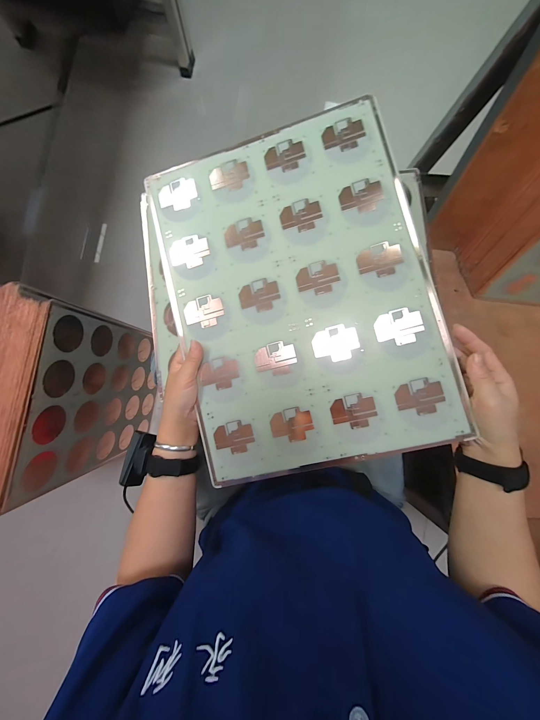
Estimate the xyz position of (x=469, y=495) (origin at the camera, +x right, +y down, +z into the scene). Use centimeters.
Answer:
(24.4, 16.6, 31.9)

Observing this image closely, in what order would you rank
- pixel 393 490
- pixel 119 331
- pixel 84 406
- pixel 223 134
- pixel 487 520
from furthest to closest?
pixel 223 134, pixel 119 331, pixel 84 406, pixel 393 490, pixel 487 520

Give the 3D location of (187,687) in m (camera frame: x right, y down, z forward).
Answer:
(-0.054, 0.215, 0.170)

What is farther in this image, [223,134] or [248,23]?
[223,134]

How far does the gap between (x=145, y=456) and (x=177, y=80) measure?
4.018ft

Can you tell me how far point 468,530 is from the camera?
0.319 metres

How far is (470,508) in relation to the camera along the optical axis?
31.9cm

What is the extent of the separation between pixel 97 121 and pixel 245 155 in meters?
0.889

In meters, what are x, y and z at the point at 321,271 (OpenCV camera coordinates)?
(0.067, -0.115, 0.339)

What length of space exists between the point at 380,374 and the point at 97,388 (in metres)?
0.554

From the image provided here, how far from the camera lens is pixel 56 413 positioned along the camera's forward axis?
45.5 centimetres

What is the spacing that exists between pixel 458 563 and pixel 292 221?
484 mm

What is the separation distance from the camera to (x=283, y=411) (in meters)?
0.340

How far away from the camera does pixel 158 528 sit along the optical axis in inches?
12.61

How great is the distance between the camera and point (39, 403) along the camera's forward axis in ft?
1.364

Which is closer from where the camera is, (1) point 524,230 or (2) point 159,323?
(2) point 159,323

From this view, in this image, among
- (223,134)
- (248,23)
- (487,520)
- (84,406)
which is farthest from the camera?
(223,134)

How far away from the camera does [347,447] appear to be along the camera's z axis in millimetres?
325

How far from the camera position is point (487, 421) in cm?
28.9

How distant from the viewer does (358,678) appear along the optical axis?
168 millimetres

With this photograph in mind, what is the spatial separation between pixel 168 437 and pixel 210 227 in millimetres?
297

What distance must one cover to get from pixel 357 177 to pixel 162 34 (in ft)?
3.380

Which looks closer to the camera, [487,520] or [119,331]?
[487,520]
